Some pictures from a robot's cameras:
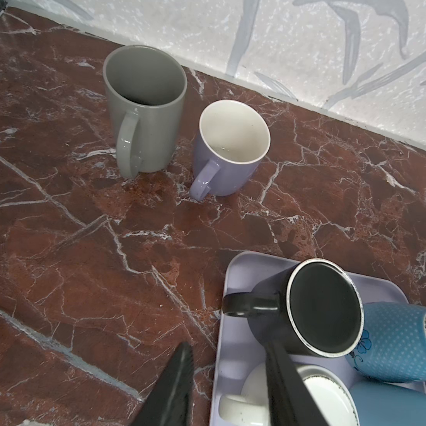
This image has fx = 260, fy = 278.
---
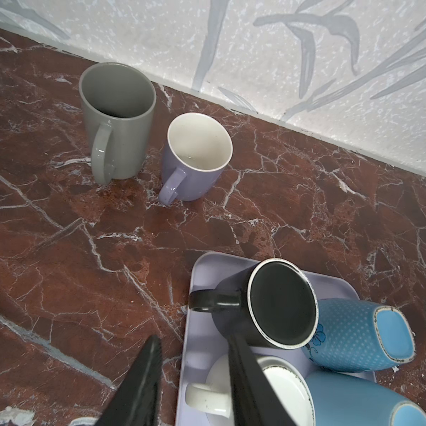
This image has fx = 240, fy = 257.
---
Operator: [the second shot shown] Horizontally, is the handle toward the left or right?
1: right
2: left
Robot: 2: left
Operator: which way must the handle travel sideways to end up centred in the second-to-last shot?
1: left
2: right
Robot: 2: right
